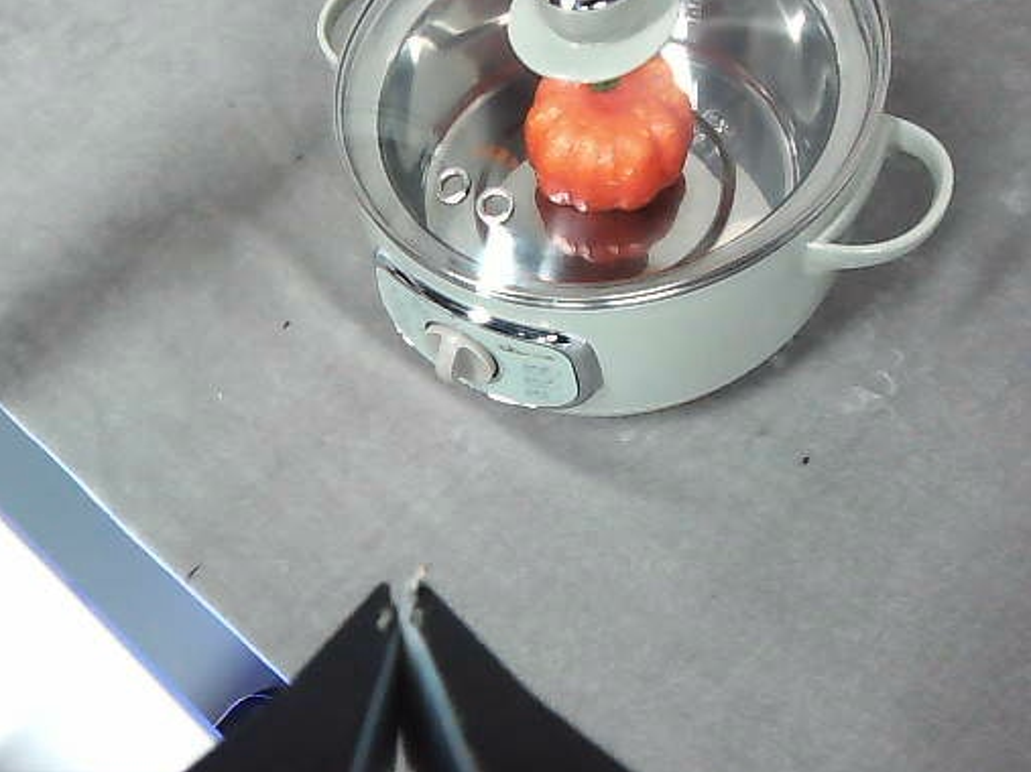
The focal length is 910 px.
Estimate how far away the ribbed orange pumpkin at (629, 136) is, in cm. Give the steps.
Actual size ≈ 8.2 cm
Edges: (527, 157), (694, 124)
Apparent size = √((694 - 527)² + (157 - 124)²) = 170 px
Depth = focal length · actual size / apparent size = 910 · 8.2 / 170 = 43.9 cm
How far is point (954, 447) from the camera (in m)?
0.449
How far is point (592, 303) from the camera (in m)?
0.371
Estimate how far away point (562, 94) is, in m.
0.440
